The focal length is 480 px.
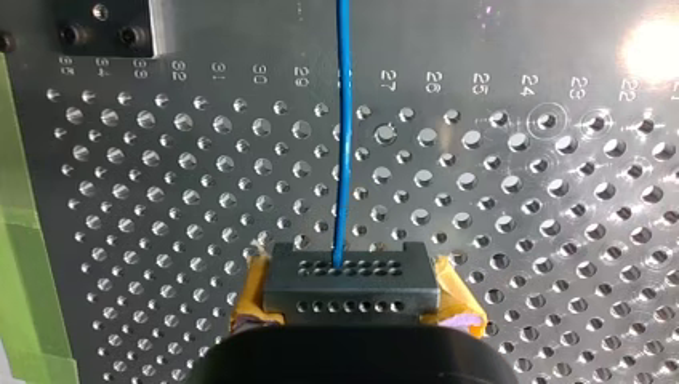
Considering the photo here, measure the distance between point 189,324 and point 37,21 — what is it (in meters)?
0.177

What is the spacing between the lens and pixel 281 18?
0.214 m

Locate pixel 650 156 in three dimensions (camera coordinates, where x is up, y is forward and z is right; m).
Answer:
(0.021, 0.209, 0.134)

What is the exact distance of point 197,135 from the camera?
241 mm

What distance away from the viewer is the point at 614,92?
0.665 ft

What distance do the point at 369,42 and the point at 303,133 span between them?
5.2 cm

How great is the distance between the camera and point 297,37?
0.708ft

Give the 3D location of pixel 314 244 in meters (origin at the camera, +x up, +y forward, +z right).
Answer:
(-0.020, 0.253, -0.014)

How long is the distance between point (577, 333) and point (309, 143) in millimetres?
166

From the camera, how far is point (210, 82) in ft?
0.754

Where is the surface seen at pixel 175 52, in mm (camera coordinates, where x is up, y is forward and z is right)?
(72, 228, -78)

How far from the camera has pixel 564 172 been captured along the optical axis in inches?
8.58

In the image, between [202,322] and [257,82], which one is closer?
[257,82]

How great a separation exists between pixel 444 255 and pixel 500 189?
0.141 feet

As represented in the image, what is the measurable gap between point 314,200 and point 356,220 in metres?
0.023

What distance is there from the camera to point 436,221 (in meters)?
0.237

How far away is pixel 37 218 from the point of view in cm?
27.6

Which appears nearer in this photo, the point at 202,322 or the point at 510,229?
the point at 510,229

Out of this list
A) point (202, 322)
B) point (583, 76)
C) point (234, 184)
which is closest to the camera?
point (583, 76)

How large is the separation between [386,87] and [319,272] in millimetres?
125

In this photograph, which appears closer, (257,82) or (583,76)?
(583,76)

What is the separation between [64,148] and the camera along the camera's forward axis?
0.256 m

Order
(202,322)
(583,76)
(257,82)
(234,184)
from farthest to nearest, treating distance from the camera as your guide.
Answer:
(202,322)
(234,184)
(257,82)
(583,76)
